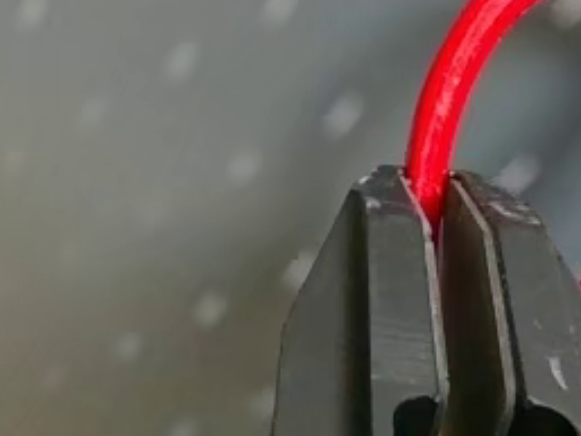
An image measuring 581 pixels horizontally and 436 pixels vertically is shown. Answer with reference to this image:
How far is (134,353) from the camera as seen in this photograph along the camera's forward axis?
0.686 feet

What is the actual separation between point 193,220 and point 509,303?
4.27 inches

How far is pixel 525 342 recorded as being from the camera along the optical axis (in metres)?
0.084

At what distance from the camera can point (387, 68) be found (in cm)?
16.0

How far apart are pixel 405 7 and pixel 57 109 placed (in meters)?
0.080

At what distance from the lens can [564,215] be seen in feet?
0.517

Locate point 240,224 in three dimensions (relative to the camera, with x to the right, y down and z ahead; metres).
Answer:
(-0.010, 0.001, 0.185)

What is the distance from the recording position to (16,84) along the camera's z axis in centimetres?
19.2

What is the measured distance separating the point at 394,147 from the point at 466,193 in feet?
0.168

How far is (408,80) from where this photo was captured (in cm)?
15.9

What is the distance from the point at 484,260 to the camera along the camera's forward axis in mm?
97

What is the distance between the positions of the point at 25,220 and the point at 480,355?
141 mm

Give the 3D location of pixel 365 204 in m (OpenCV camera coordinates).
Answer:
(0.009, -0.002, 0.106)

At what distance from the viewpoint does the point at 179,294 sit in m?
0.197

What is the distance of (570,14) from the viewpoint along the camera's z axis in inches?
5.65

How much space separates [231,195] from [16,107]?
5.2 cm

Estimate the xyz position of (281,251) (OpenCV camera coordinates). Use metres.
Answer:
(-0.002, 0.007, 0.183)
